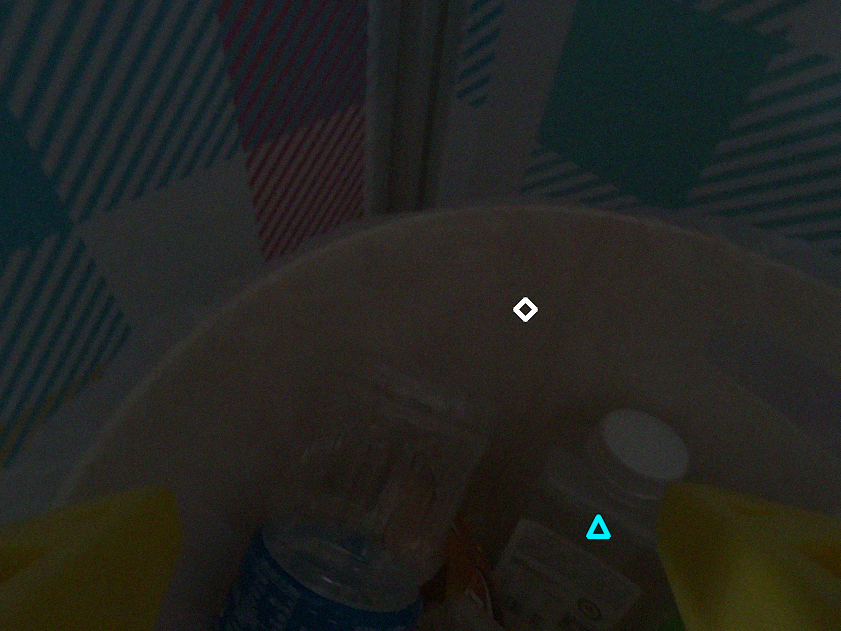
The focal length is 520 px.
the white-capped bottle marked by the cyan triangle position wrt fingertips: right: 79 mm, then down: 104 mm, then forward: 89 mm
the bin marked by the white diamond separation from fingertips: 127 mm
